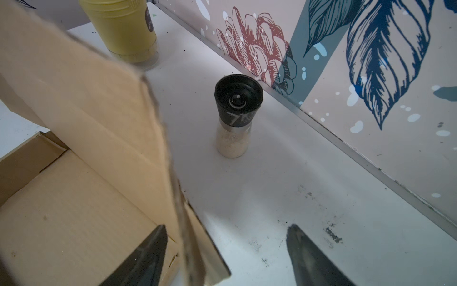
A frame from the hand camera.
Operator question: is the lid near (x=238, y=92) on the right of the gripper? Yes or no? -> yes
up or down, tool frame, gripper line to the lid near (x=238, y=92), how far
(in centimetres) -> up by 4.5
Tell me which way, left or right, the TCP should go for the plain brown cardboard box near (x=91, y=196). -> left
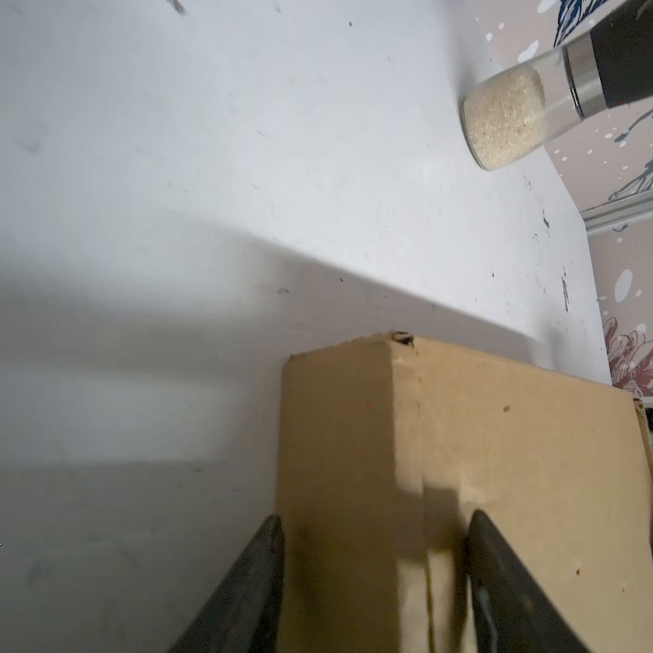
Operator question: is the plain brown cardboard box near (x=427, y=431) on the right of the gripper? Yes or no? -> yes
up or down, tool frame, gripper line to the plain brown cardboard box near (x=427, y=431), how far
(in centimetres) -> up by 2.5
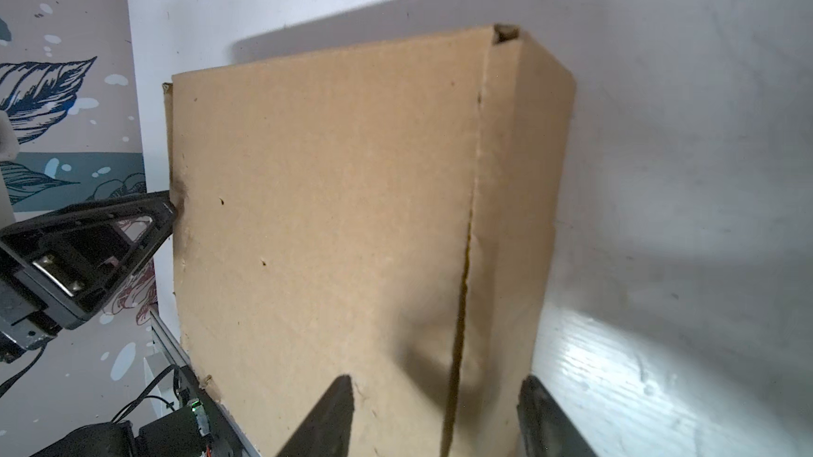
Operator question: is the plain brown cardboard box near (x=368, y=166) on the right of the gripper? Yes or no? -> no
up or down, tool frame, gripper line to the plain brown cardboard box near (x=368, y=166), how far
(in centimetres) -> up by 5.3
